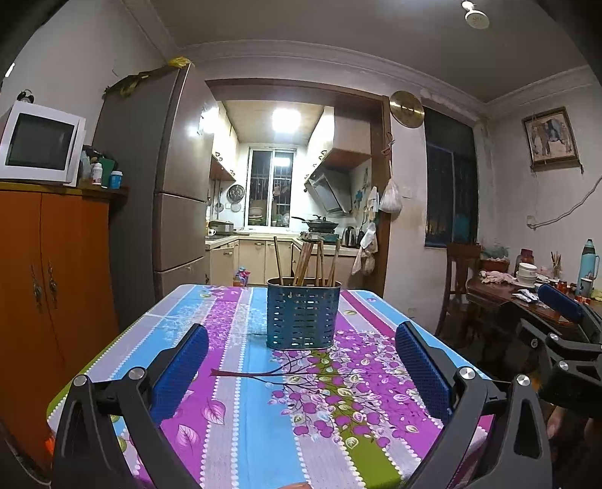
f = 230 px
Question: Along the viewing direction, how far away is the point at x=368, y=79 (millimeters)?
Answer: About 1564 mm

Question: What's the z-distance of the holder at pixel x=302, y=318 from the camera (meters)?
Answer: About 0.444 m

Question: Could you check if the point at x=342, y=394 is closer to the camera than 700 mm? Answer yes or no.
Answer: Yes

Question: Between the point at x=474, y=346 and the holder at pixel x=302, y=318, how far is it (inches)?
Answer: About 80.6 in

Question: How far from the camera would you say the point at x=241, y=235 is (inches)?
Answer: About 131.2 in

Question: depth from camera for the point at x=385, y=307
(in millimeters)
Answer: About 733 mm

